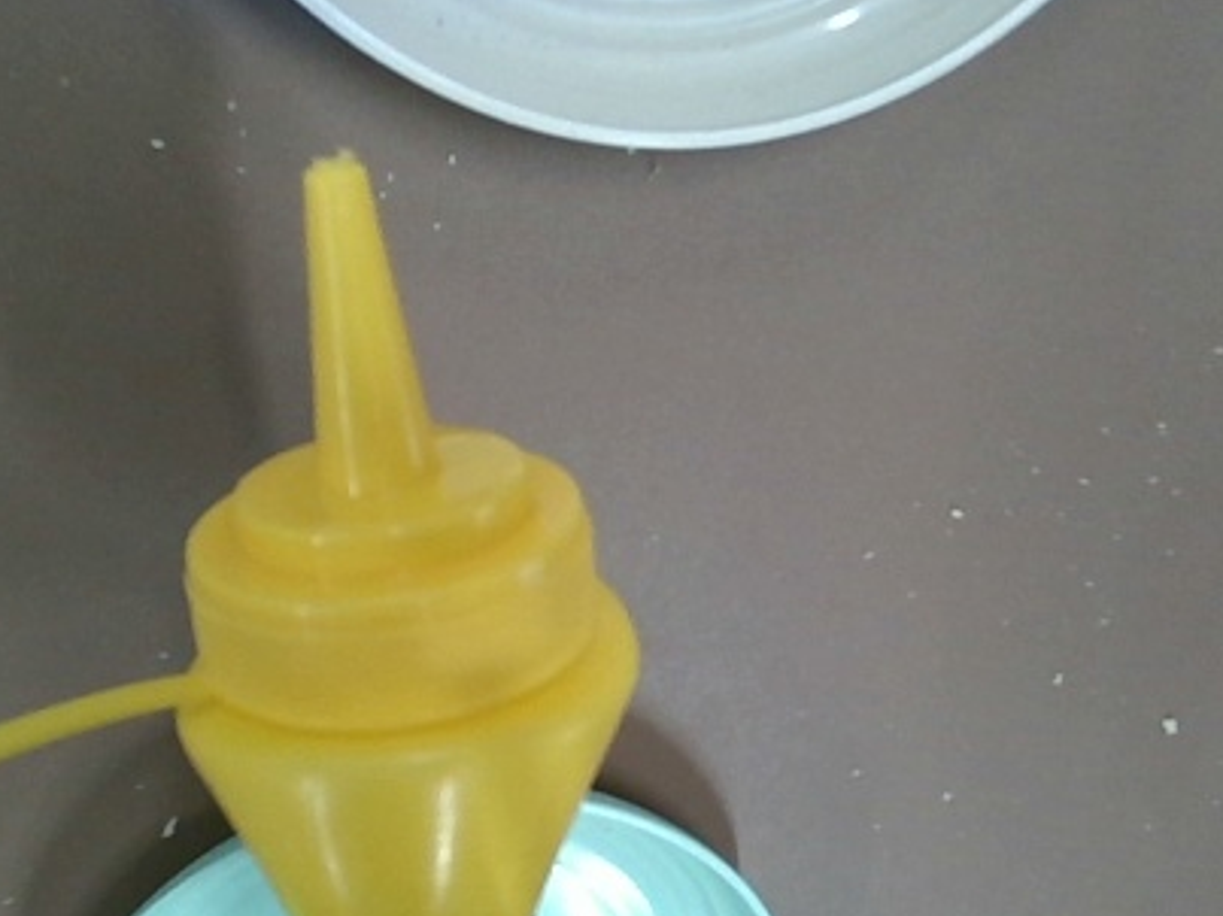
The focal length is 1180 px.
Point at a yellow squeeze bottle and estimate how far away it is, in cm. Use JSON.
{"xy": [417, 647], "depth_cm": 9.0}
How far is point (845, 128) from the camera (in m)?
0.243
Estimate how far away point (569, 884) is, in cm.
32.2
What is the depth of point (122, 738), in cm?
28.1
